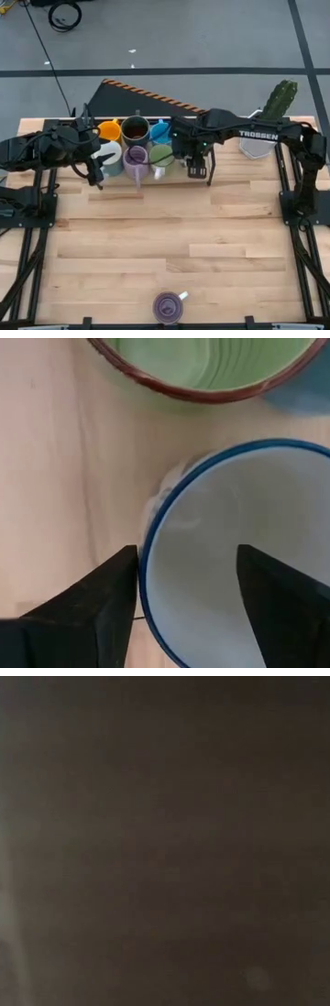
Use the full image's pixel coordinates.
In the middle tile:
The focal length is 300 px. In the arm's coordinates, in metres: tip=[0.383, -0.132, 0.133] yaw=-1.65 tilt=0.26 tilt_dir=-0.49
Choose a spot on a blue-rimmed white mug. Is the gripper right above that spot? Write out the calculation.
Blue-rimmed white mug: pixel (293, 521)
Spot straight below the gripper: (157, 507)
Gap right in the picture ~ 0.049 m
Gap up in the picture ~ 0.009 m (measured parallel to the ground, though from here the point appears below the landing spot)
Picture right, in the arm's axes = (cos(yaw), sin(yaw)) = (cos(-1.65), sin(-1.65)) = (-0.079, -0.997)
Picture up, in the arm's axes = (-sin(yaw), cos(yaw)) = (0.997, -0.079)
Move = gap right * picture right + gap up * picture up = 0.049 * (-0.079, -0.997) + 0.009 * (0.997, -0.079) = (0.005, -0.050) m
New position = tip + move = (0.383, -0.132) + (0.005, -0.050) = (0.388, -0.182) m
Distance to move = sqrt(0.005**2 + (-0.050)**2) = 0.050 m
Lined up (within 0.02 m)? 0.050 >= 0.02, so no
